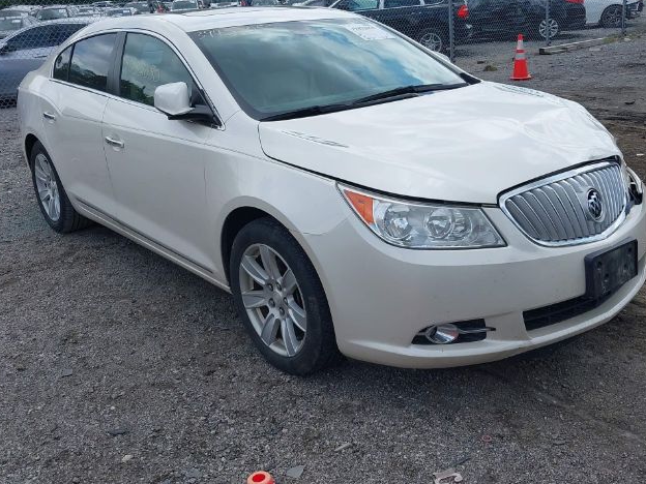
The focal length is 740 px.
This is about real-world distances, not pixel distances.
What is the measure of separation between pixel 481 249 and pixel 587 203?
0.59 m

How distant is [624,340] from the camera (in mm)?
3663

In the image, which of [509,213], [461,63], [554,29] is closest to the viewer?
[509,213]

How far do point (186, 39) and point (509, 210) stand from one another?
7.16 ft

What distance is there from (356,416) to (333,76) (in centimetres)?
189

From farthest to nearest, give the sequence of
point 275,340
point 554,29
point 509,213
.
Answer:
1. point 554,29
2. point 275,340
3. point 509,213

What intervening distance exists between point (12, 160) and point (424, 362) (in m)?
7.80

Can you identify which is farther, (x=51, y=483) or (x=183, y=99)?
(x=183, y=99)

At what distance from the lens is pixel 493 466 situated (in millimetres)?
2858

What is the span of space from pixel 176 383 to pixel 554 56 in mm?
14108

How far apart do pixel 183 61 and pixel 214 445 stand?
209 cm

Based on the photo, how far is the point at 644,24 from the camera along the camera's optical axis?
21.6 m

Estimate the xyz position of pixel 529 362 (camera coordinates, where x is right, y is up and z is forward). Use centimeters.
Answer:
(100, -58, 354)

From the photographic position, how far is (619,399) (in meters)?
3.19

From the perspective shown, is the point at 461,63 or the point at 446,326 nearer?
the point at 446,326

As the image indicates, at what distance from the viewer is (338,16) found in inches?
189

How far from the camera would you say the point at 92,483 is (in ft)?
9.81

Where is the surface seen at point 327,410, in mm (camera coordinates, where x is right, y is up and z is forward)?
(22, -752, 3328)

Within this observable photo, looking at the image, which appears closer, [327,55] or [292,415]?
[292,415]

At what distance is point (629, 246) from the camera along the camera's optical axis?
3.26 metres

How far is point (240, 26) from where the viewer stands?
14.3ft

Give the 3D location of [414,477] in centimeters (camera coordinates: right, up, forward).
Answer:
(35, -90, 284)

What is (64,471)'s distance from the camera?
3.08m
